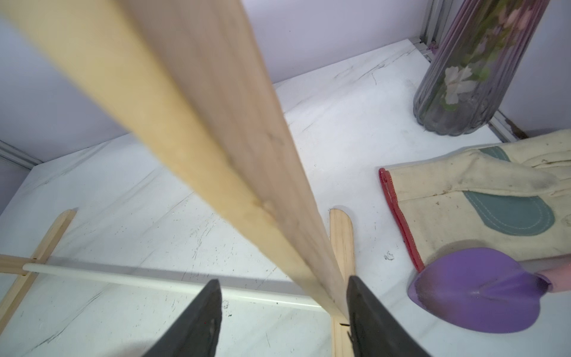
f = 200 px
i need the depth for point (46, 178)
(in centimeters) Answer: 56.9 cm
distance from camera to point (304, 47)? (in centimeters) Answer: 46.0 cm
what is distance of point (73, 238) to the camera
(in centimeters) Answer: 41.6 cm
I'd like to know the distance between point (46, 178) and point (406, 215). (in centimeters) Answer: 89.2 cm
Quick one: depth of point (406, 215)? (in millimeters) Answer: 257 mm
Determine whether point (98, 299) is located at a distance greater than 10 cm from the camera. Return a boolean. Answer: true
